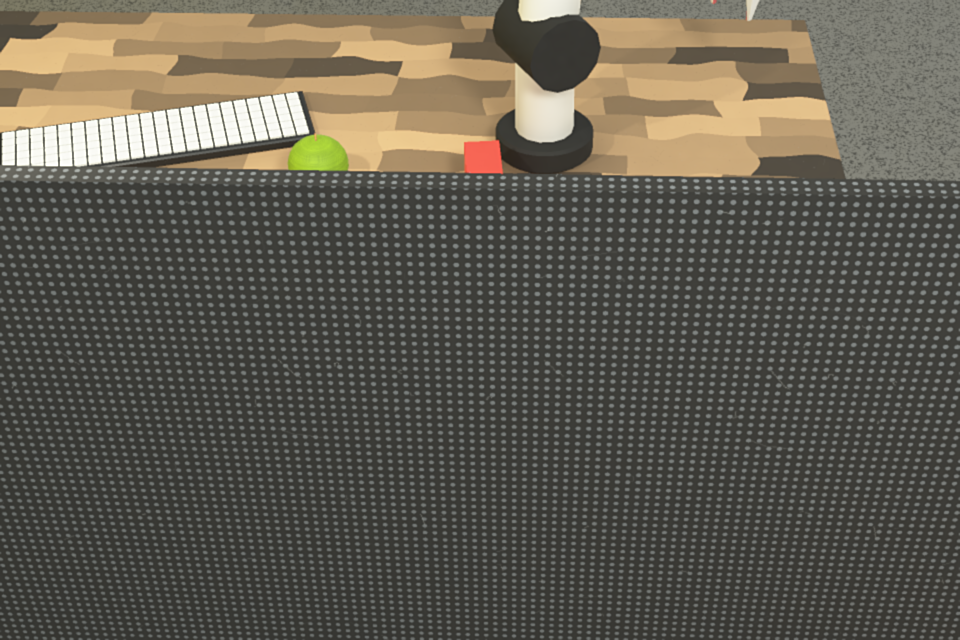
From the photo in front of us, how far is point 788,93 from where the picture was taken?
6.933ft

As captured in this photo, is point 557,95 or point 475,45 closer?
point 557,95

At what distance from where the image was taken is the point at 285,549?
128.2 centimetres

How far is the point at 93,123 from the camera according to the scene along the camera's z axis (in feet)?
6.706

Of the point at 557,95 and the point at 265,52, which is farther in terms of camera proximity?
the point at 265,52

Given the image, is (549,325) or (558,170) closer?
(549,325)

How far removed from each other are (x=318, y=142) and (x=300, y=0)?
8.004ft

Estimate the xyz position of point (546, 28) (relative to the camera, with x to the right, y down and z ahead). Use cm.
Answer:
(8.4, -36.8, 183.0)

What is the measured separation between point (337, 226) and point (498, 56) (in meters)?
1.210

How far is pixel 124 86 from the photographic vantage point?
2156 millimetres

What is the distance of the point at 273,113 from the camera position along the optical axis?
6.752ft

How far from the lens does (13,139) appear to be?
201.4 centimetres

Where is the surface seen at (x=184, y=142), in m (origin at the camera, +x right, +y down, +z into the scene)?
(-0.410, -0.246, 2.007)

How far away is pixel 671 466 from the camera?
3.911 feet

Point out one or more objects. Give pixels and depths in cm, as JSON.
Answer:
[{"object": "keyboard", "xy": [165, 135], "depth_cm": 201.7}]

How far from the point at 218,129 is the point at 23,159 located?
0.872 ft

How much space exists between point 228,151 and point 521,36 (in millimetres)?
443

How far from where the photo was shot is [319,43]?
2250 millimetres
